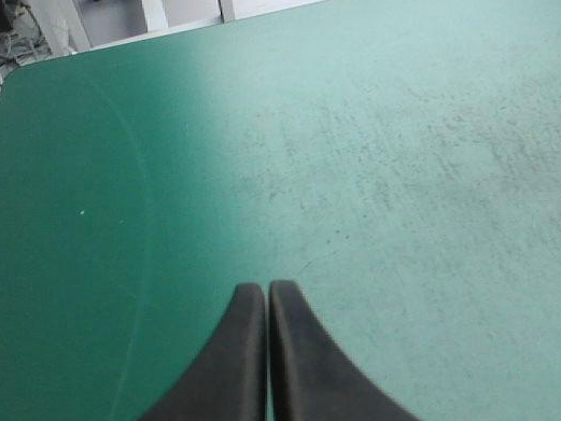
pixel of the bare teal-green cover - (405, 143)
